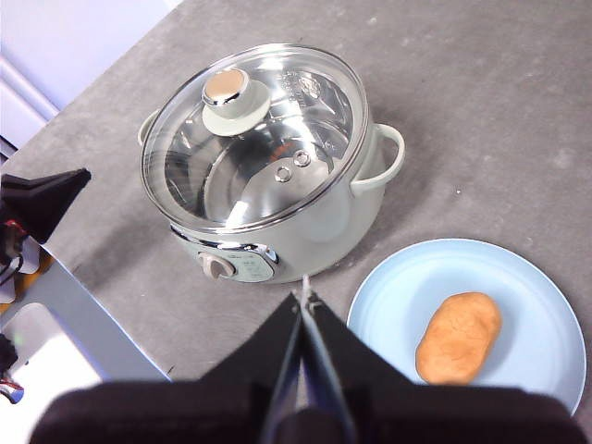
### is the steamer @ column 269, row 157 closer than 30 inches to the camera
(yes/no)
Yes

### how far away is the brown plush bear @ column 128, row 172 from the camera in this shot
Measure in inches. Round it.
This photo doesn't show any brown plush bear.

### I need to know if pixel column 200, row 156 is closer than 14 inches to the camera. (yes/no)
No

